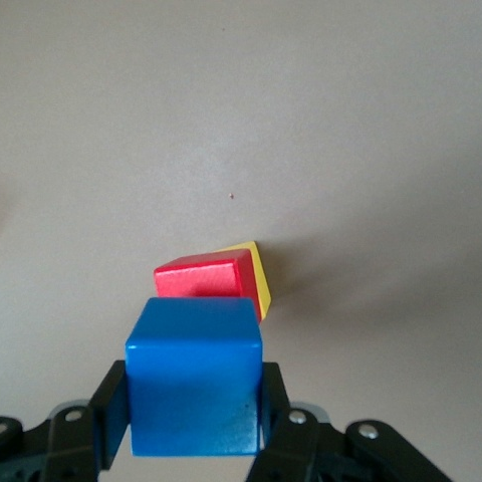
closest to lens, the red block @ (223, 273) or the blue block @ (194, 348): The blue block
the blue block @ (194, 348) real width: 5.0 cm
